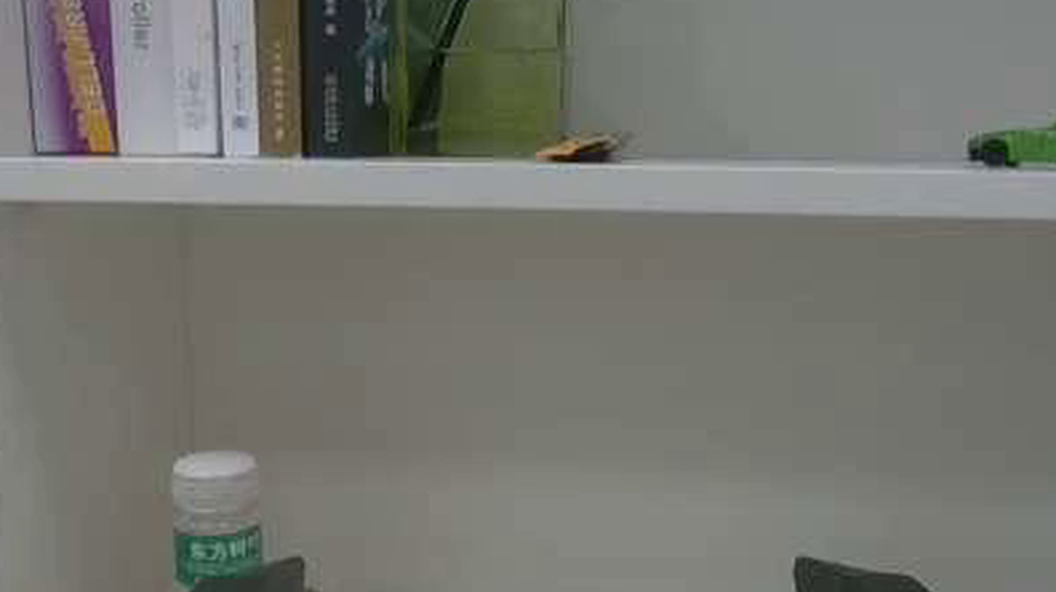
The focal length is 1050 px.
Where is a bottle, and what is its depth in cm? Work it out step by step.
Pixel: (478, 36)
Endpoints: (396, 37), (566, 37)
Apparent size = 566 - 396 = 170 px
Actual size: about 8.6 cm
Depth = focal length * actual size / apparent size = 1050 * 8.6 / 170 = 53.1 cm
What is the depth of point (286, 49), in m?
0.474
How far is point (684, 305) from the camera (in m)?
0.665
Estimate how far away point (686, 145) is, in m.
0.645
